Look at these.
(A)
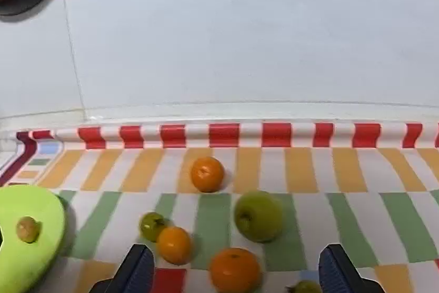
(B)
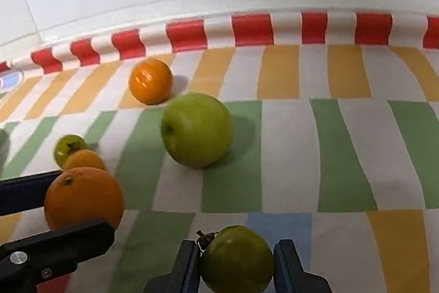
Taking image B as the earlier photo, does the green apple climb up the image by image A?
no
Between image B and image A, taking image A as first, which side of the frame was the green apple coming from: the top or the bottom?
the bottom
